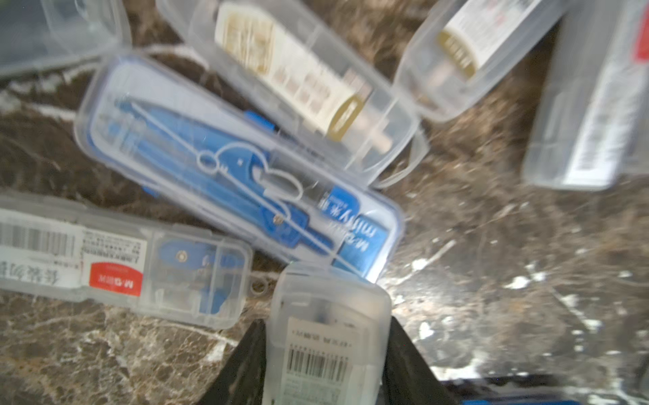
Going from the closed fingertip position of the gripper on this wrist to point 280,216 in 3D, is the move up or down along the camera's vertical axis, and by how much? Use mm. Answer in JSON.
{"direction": "up", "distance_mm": 44}

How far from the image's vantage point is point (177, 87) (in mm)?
102

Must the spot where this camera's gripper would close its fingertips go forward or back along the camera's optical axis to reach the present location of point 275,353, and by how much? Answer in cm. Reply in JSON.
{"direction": "back", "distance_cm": 2.0}

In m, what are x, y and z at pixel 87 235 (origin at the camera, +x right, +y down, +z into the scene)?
(-0.107, 0.014, 0.103)

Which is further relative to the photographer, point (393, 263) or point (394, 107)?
point (393, 263)

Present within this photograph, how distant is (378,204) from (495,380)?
0.440 feet

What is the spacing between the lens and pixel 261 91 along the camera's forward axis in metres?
0.101

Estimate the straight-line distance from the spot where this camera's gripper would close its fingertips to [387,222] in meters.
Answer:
0.055

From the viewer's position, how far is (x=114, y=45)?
0.348 feet

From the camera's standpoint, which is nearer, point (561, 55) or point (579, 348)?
point (561, 55)

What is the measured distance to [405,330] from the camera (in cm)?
13.5

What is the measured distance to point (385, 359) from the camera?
7.8 cm

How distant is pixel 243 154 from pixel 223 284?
6.0 cm

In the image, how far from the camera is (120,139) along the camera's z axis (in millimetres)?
101

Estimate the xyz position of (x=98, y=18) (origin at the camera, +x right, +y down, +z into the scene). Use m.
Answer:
(-0.102, -0.079, 0.103)

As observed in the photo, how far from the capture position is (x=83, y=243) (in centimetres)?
10.3

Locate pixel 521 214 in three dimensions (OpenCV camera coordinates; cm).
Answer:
(11.6, 0.7, 13.1)

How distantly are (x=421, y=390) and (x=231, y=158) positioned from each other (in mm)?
106

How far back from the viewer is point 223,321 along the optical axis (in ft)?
0.370

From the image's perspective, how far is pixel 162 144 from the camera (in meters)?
0.102

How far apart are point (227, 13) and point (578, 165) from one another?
0.562ft

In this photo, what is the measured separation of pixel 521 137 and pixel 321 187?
0.117 m

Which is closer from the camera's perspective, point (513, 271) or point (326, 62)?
point (326, 62)

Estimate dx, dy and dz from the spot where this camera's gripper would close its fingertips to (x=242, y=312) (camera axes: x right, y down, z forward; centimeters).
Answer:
(-4.5, 0.8, 3.2)

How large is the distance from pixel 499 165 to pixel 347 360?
126 mm
